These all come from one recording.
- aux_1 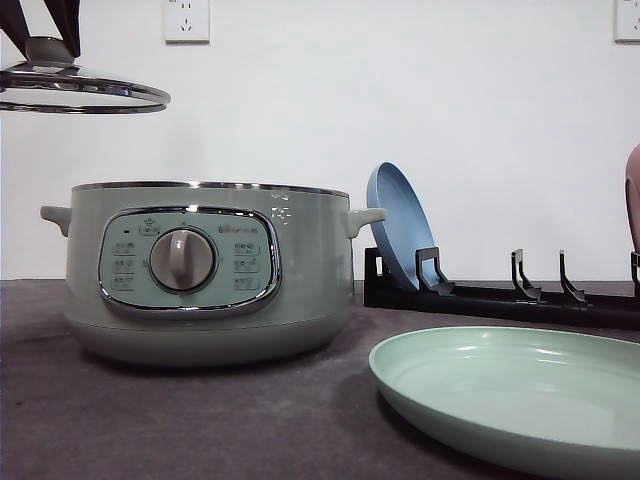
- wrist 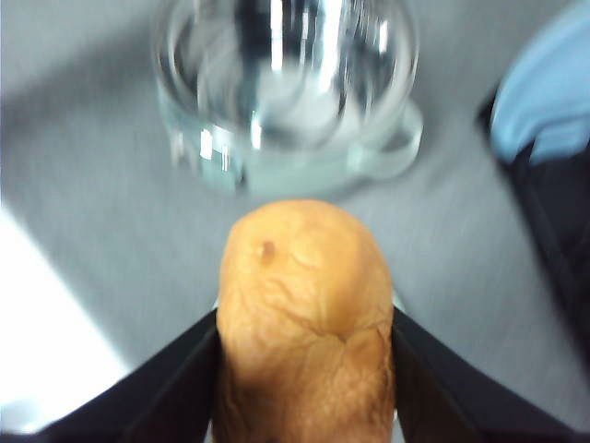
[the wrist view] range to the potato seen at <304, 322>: 9.3 cm
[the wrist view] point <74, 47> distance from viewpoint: 50.9 cm
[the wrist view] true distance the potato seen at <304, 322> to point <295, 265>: 1.4 cm
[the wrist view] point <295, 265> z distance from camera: 10.0 cm
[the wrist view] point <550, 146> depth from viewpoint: 47.9 cm
